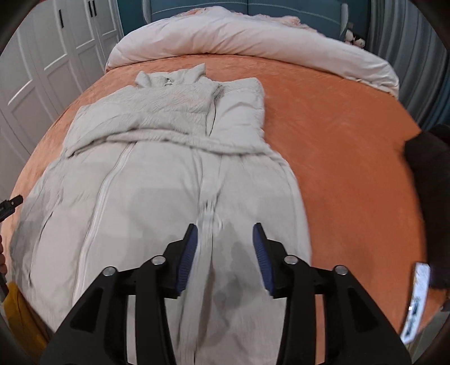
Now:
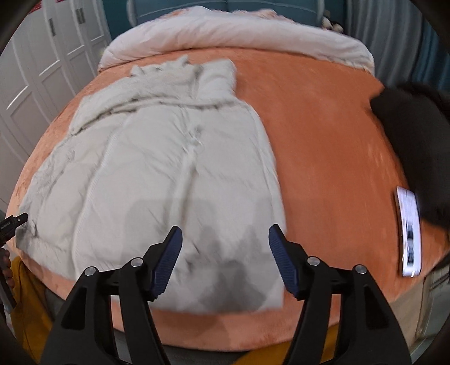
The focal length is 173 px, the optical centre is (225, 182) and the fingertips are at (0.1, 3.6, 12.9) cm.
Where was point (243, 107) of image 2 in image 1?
[276, 161]
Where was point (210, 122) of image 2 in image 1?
[232, 184]
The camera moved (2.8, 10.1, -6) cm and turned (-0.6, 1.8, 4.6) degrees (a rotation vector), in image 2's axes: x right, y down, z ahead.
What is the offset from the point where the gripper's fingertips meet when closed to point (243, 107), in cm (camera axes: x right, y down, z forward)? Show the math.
Match in image 1: (276, 161)
Lens distortion: too large to triangulate
Estimated depth ~ 30.0 cm
Right of the camera ~ 3.4 cm
Down from the camera ~ -14.0 cm
From the fingertips = (right, down, depth) - fingertips = (3.4, -14.0, 30.0) - (0.1, 3.6, 12.9) = (3.3, -17.6, 17.1) cm
If I closed now, would that point be between the fingertips? no
